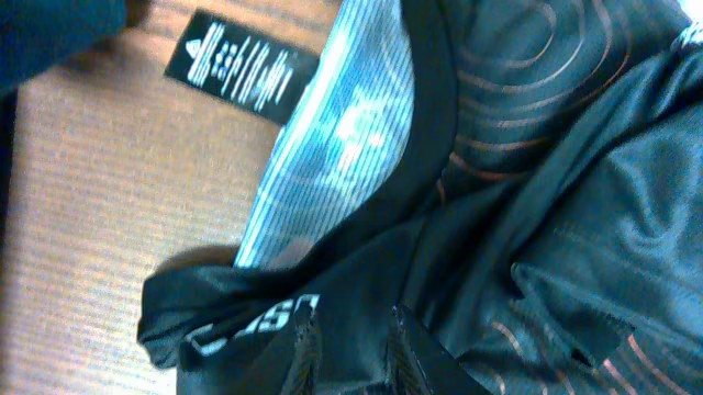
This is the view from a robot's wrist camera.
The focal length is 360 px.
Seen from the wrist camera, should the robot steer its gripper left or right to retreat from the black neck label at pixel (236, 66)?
Right
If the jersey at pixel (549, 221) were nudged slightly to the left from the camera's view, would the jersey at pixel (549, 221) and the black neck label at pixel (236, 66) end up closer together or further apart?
Closer together
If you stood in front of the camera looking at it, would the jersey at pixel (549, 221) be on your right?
No
